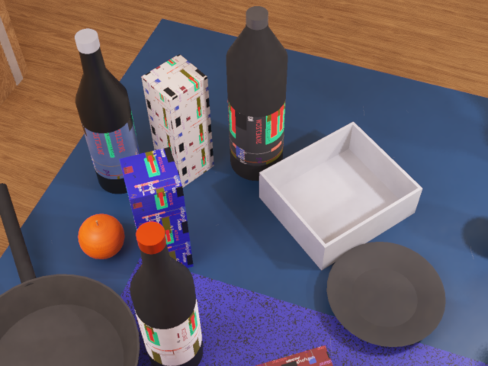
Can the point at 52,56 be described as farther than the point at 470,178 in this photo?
Yes

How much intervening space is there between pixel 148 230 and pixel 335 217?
44.1cm

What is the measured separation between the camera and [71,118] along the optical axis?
2058 millimetres

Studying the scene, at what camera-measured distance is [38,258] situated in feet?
3.485

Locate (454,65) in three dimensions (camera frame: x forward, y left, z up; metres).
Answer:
(2.173, -0.656, 0.366)

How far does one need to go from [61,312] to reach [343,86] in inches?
25.04

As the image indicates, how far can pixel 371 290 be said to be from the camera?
1018mm

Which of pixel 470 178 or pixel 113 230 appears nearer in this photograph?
pixel 113 230

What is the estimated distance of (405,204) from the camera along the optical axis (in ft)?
3.473

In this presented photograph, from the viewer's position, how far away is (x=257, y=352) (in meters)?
0.967

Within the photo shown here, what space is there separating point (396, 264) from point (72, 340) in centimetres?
48.4

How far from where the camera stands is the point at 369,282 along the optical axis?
3.367 ft

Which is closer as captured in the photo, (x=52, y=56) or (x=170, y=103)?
(x=170, y=103)

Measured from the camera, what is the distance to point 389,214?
104.8 cm

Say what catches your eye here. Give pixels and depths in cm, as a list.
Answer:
- bottle [104, 114]: 98.5 cm
- bin [338, 194]: 112.6 cm

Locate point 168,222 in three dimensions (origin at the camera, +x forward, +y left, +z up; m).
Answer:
(0.941, 0.102, -0.053)

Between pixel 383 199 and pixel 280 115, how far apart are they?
22.3 cm

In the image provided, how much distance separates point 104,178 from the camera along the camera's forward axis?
3.638 feet
